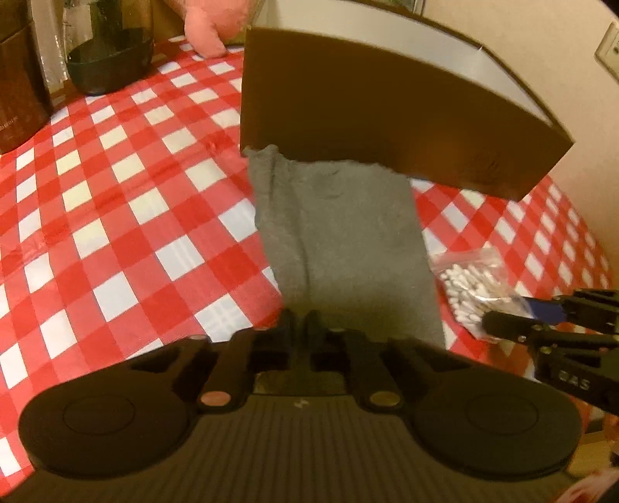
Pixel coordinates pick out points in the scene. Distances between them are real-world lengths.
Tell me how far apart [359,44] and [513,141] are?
178 mm

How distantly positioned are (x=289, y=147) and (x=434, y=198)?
146mm

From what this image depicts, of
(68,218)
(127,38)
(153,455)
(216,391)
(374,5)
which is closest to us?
(153,455)

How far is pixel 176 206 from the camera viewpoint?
0.683 feet

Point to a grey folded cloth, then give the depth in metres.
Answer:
[341,240], 0.206 metres

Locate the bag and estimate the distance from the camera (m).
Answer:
(471, 286), 0.184 m

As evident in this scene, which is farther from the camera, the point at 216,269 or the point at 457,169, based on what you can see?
the point at 457,169

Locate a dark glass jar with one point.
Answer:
(110, 46)

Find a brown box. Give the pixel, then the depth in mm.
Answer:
(387,115), 200 mm

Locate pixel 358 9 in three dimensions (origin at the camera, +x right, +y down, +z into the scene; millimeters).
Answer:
(79, -326, 292)

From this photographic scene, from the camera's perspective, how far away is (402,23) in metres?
0.304

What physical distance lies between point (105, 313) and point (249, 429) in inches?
6.28

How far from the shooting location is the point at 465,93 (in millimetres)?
172

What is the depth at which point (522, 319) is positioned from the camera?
14.7 cm

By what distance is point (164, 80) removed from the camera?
0.289 m

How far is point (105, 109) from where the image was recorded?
0.252 m

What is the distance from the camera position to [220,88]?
29.0 cm

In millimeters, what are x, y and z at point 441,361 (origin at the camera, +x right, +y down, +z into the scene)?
(43, 35, 76)

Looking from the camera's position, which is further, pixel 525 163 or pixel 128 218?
pixel 525 163

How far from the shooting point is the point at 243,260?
0.195 metres

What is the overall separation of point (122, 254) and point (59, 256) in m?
0.059
